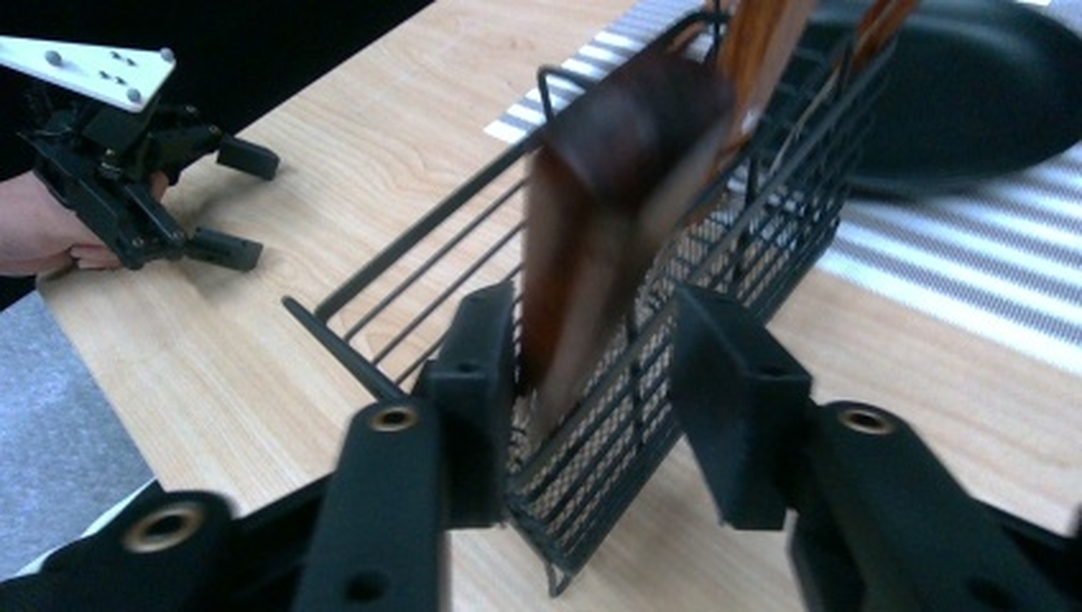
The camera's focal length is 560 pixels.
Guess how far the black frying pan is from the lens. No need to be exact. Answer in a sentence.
I'd say 13 inches.
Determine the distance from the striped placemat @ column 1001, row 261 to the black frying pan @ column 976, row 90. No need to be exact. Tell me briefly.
approx 5 inches
